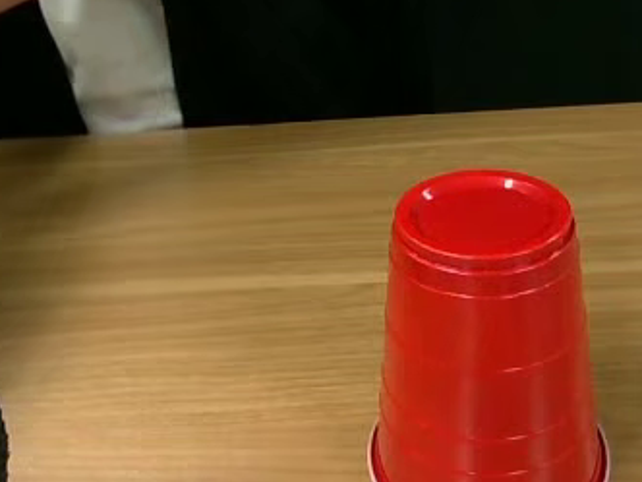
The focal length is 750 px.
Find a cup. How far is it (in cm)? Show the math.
Location: (486, 450)
Endpoints: (383, 377), (586, 348)
Span in pixels = √((586 − 383)² + (377 − 348)²) = 205 px
Physical span ≈ 7.3 cm
Depth = focal length × physical span / span in pixels = 750 × 7.3 / 205 = 26.7 cm
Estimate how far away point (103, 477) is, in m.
0.314
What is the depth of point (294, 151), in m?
0.592
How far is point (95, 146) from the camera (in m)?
0.642
